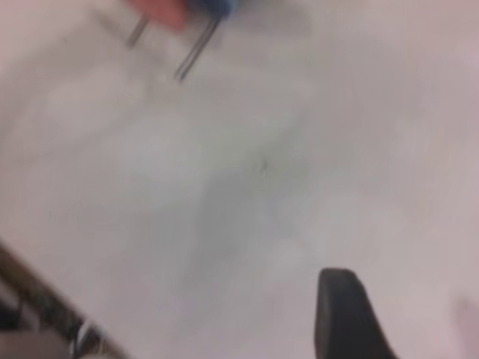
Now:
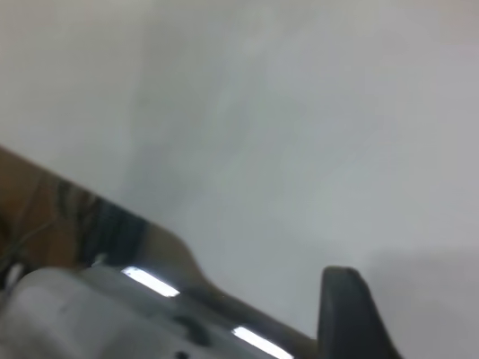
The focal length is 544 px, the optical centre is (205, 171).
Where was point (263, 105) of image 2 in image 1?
[289, 301]
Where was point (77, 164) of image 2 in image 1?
[113, 317]
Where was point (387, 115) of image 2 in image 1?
[413, 345]
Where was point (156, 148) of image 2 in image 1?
[184, 319]
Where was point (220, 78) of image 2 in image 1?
[253, 263]
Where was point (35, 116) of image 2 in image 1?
[85, 260]
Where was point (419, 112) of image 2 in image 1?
[446, 351]
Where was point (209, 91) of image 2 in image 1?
[241, 273]
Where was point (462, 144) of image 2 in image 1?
out of view
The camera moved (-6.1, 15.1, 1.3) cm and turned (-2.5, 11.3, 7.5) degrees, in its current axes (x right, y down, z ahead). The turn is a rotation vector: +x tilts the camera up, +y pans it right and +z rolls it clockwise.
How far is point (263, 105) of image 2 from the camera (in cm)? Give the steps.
Same point in image 1: (289, 301)
Lens distortion: small
Corrected for the turn = (289, 301) rotated by (2.5, -11.3, -7.5) degrees = (195, 270)
Parallax in y = 270 − 105 = 165 px
Pixels from centre = 270 − 171 = 99 px
Depth = (focal length × move down − pixels from centre × move ahead) / parallax = (544 × 15.1 − 99 × 1.3) / 165 = (8214.4 − 128.7) / 165 = 8085.7 / 165 = 49.0 cm
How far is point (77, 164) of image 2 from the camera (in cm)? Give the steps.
Same point in image 1: (113, 317)
Lens distortion: small
Corrected for the turn = (113, 317) rotated by (2.5, -11.3, -7.5) degrees = (19, 317)
Parallax in y = 317 − 164 = 153 px
Pixels from centre = 317 − 171 = 146 px
Depth = (focal length × move down − pixels from centre × move ahead) / parallax = (544 × 15.1 − 146 × 1.3) / 153 = (8214.4 − 189.8) / 153 = 8024.6 / 153 = 52.4 cm
